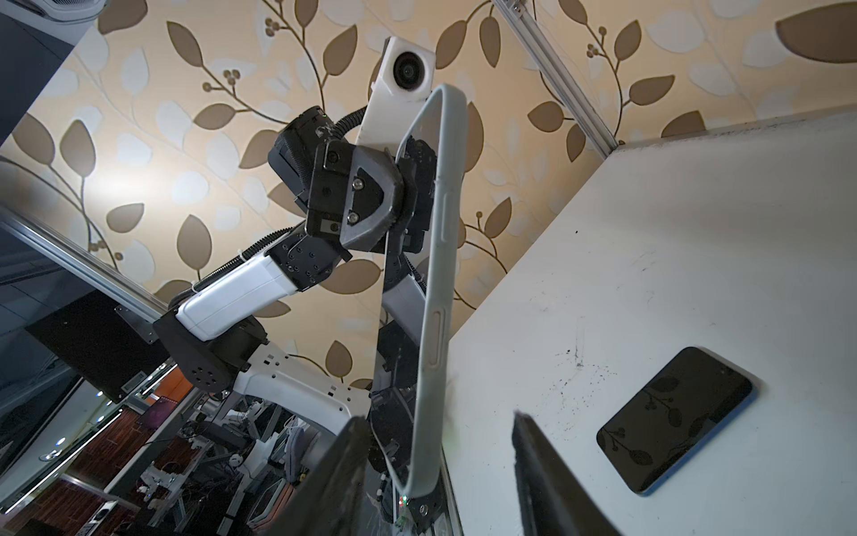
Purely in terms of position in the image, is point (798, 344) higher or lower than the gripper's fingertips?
Higher.

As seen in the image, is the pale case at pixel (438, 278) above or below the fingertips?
Above.

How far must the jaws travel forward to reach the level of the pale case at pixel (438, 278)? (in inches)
1.2 inches forward.

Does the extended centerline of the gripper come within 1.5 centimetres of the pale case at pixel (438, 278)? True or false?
False.

